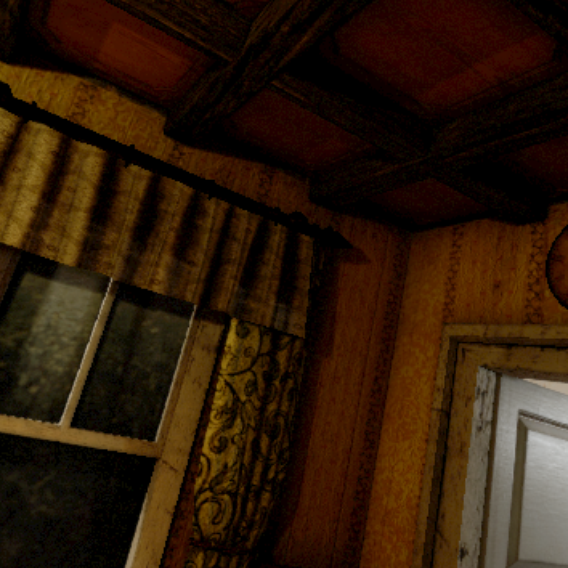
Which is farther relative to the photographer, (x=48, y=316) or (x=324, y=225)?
(x=324, y=225)

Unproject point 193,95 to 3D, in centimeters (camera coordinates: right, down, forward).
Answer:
(-38, -80, 206)

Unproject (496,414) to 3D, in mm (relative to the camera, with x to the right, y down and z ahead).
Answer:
(980, 579, 2481)

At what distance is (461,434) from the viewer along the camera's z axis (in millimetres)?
2465

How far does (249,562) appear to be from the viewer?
2.36 metres

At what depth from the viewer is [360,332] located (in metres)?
2.90

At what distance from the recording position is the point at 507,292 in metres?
2.45

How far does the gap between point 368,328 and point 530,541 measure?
1.19 m

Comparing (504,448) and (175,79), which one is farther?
(504,448)

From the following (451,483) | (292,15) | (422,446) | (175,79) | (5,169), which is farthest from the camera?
(422,446)

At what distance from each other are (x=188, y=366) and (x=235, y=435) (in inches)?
14.3

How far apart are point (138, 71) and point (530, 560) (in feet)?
9.12

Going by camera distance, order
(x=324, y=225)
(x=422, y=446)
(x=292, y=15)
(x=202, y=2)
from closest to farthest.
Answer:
1. (x=292, y=15)
2. (x=202, y=2)
3. (x=422, y=446)
4. (x=324, y=225)

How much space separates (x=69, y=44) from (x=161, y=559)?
2173mm

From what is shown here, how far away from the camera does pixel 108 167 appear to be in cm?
206

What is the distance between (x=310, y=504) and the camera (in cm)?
269

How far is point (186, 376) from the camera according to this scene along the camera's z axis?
2395 mm

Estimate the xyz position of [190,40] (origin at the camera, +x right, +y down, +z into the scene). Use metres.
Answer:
(-0.32, -0.83, 1.64)

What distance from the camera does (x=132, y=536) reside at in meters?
2.32

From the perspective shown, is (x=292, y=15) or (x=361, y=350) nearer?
(x=292, y=15)

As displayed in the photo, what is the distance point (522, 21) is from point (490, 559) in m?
2.16

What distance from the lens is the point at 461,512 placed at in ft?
7.77

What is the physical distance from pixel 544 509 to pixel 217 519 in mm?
1532
